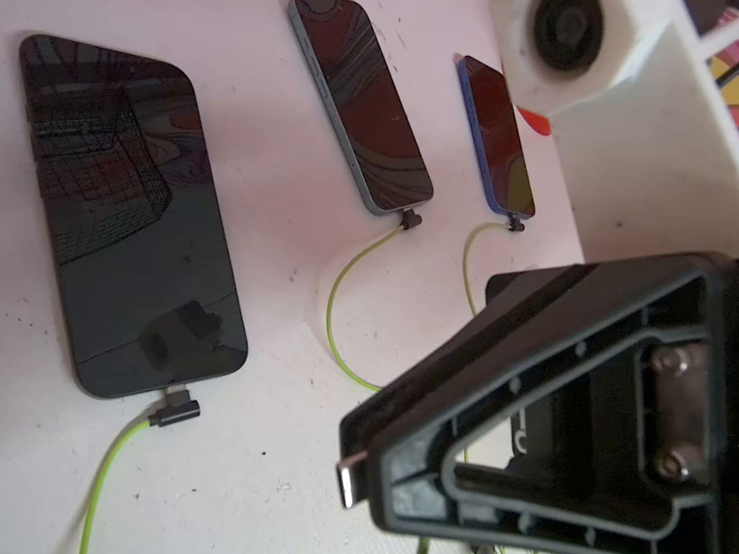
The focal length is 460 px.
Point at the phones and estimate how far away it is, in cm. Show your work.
Position in the image: (136, 224)
Opposite edges: (97, 46), (167, 387)
Size in the image = √((167 − 97)² + (387 − 46)²) = 348 px
Real size ≈ 15.0 cm
Depth = focal length × real size ÷ size in the image = 460 × 15.0 ÷ 348 = 19.8 cm
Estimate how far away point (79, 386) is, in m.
0.179
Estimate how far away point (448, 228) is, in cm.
36.5
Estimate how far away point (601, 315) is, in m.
0.090
